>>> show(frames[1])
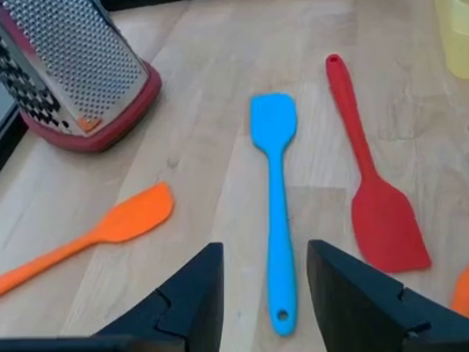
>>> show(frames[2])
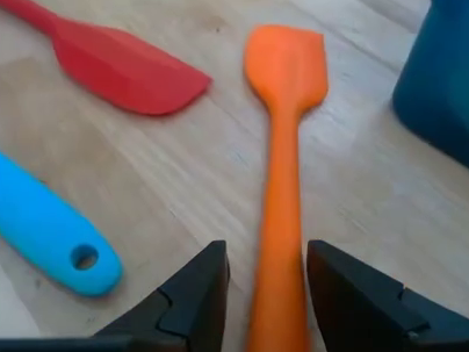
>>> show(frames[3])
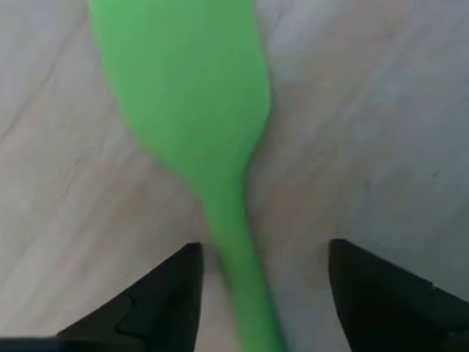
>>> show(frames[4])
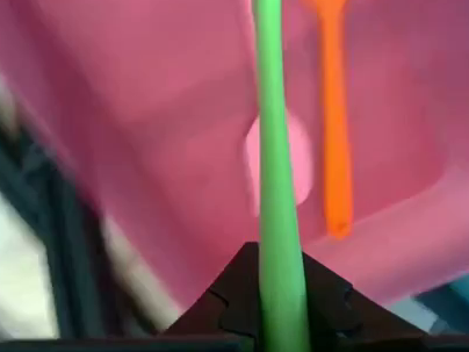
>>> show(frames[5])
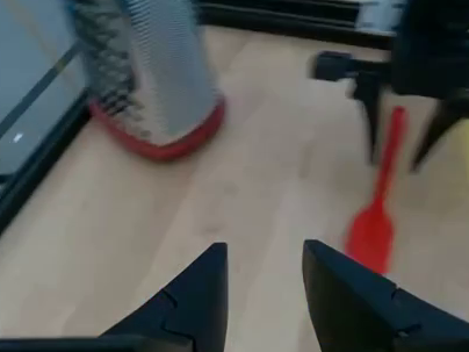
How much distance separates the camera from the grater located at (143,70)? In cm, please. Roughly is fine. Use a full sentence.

Relative to the camera, the grater located at (143,70) sits at a depth of 33 centimeters.

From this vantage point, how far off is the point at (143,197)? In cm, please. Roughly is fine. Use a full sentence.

In camera coordinates, the point at (143,197) has a depth of 38 centimeters.

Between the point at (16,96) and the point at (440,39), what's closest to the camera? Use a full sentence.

Between the point at (16,96) and the point at (440,39), the lens is nearest to the point at (440,39).

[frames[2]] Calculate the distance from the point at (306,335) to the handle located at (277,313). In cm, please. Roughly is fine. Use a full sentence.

Measured in 3D, the distance from the point at (306,335) to the handle located at (277,313) is 1 centimeter.

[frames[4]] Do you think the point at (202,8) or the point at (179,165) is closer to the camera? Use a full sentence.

From the camera's viewpoint, the closer of the point at (202,8) and the point at (179,165) is the point at (202,8).

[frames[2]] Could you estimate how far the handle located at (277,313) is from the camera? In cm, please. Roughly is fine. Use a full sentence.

The photo places the handle located at (277,313) at a depth of 10 centimeters.

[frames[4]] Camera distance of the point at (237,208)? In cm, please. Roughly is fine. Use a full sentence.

The point at (237,208) has a depth from the camera of 25 centimeters.

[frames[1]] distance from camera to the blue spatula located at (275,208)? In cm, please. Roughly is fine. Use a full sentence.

The blue spatula located at (275,208) is at a depth of 27 centimeters.

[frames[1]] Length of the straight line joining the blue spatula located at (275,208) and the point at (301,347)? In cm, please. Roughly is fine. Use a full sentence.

The direct distance between the blue spatula located at (275,208) and the point at (301,347) works out to 9 centimeters.

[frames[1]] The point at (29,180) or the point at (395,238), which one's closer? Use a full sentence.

Depth-wise, of the point at (395,238) and the point at (29,180), the nearer is the point at (395,238).

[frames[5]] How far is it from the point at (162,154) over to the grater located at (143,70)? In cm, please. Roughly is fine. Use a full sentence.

The straight-line distance between the point at (162,154) and the grater located at (143,70) is 9 centimeters.

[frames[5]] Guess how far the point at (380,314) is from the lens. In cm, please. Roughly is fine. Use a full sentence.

The depth of the point at (380,314) is 6 centimeters.

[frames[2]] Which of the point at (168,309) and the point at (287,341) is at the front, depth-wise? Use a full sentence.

Measured from the camera, the closer of the point at (168,309) and the point at (287,341) is the point at (168,309).

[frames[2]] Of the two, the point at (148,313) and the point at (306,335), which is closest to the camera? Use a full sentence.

Between the point at (148,313) and the point at (306,335), the one more in the foreground is the point at (148,313).

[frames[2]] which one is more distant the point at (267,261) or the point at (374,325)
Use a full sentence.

When the point at (267,261) and the point at (374,325) are compared by camera distance, the farther is the point at (267,261).

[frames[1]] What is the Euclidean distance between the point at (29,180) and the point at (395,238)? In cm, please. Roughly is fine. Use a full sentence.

The point at (395,238) lies at a distance from the point at (29,180) of about 34 centimeters.

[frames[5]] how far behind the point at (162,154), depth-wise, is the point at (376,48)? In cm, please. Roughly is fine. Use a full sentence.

The depth offset of the point at (376,48) relative to the point at (162,154) is 11 centimeters.

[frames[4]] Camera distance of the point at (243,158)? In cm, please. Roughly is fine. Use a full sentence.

The distance between the lens and the point at (243,158) is 24 centimeters.

